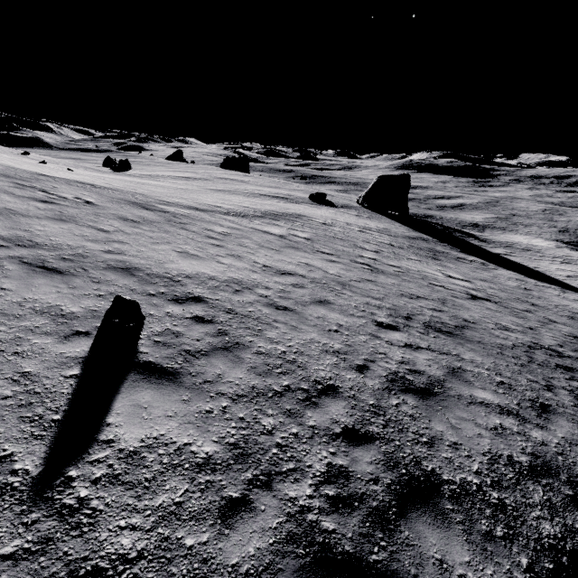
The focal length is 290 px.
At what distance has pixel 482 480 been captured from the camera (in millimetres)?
4906

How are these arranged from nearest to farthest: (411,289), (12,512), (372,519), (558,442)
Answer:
(12,512) < (372,519) < (558,442) < (411,289)

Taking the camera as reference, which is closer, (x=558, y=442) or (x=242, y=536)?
(x=242, y=536)

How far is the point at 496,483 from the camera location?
16.1ft

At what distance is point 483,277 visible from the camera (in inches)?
782

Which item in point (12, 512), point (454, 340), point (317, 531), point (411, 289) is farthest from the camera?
point (411, 289)

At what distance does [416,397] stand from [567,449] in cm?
323

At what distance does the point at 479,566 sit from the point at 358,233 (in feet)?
71.3

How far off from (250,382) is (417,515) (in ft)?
10.7

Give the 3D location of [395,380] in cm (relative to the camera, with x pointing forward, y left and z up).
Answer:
(671, -246, -213)

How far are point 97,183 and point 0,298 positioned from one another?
16.0 m

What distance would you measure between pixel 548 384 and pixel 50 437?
38.2ft

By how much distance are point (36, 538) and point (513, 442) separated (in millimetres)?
7702

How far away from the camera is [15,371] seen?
4.33m

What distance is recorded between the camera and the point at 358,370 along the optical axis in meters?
6.69

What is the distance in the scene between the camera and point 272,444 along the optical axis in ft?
14.7

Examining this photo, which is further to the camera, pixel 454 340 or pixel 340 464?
pixel 454 340

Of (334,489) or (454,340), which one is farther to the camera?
(454,340)

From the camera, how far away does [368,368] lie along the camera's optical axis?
685 cm

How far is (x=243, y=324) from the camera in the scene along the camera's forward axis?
7176 millimetres

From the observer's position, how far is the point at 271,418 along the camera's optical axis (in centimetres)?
493

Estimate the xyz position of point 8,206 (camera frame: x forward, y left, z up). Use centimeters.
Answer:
(965, 936, 276)

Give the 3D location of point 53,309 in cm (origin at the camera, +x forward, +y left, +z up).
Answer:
(576, 469, -40)
